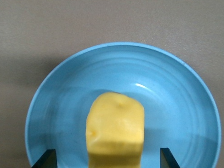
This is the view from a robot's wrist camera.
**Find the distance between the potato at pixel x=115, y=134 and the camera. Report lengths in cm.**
14 cm

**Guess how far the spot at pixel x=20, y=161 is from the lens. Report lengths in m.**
0.21 m

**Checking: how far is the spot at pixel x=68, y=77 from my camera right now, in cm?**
18 cm

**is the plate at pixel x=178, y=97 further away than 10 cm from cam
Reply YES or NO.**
YES

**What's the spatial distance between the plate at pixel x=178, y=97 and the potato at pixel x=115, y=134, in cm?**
8 cm

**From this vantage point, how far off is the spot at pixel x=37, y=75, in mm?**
194 mm

